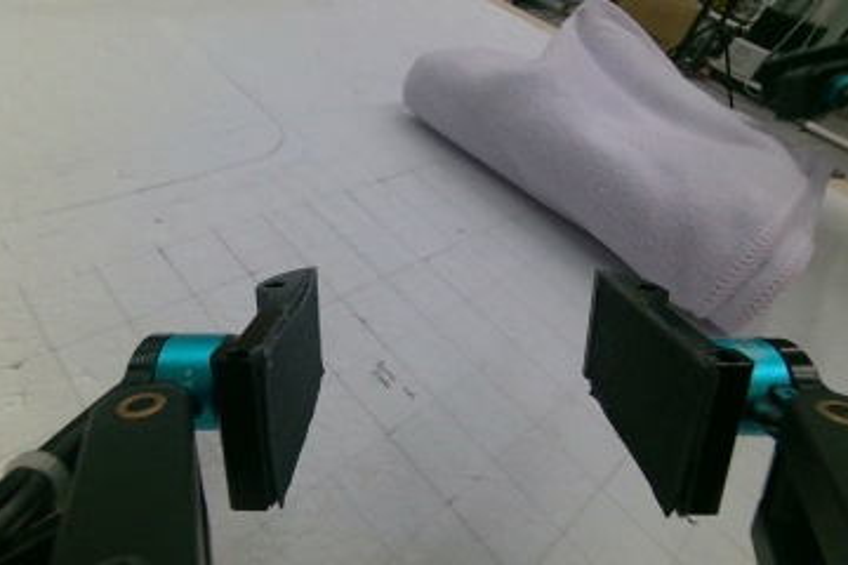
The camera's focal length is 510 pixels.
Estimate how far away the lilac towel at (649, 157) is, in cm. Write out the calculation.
Actual size ≈ 15.4 cm
Endpoints: (506, 54), (802, 267)
Size in pixels = √((802 − 506)² + (267 − 54)²) = 365 px
Distance from the camera = focal length × actual size ÷ size in pixels = 510 × 15.4 ÷ 365 = 21.5 cm
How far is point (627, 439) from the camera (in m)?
0.09
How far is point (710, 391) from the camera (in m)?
0.07
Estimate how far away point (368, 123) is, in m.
0.26
